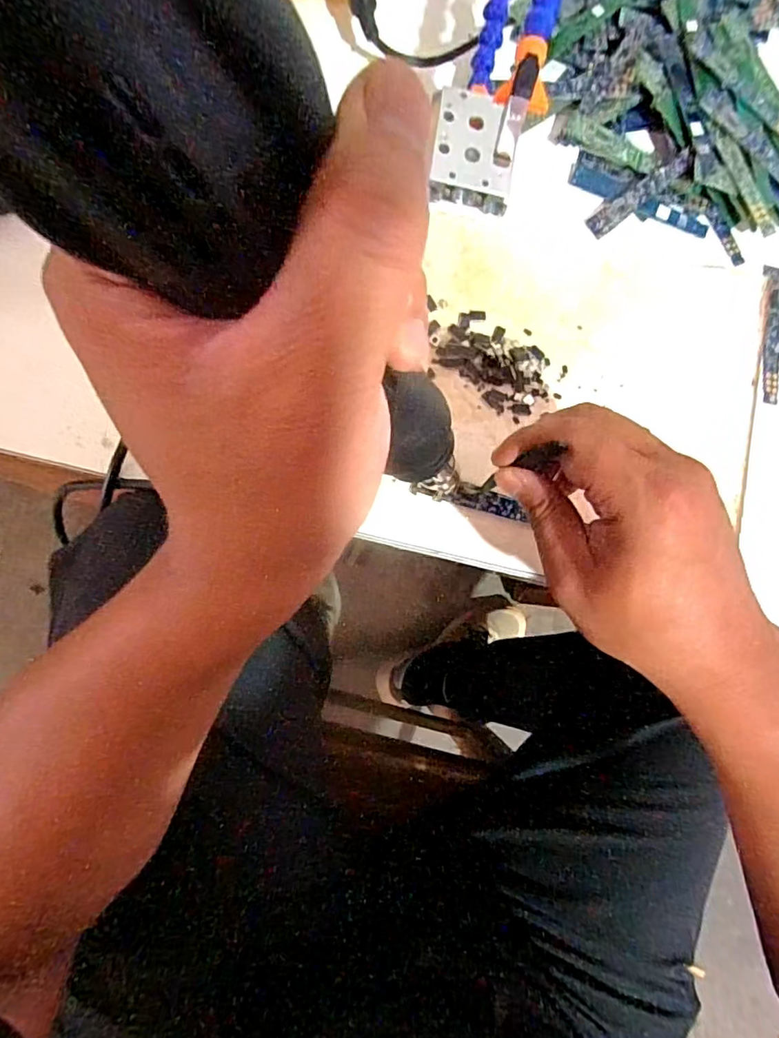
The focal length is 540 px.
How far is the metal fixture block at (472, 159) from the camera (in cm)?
34.9
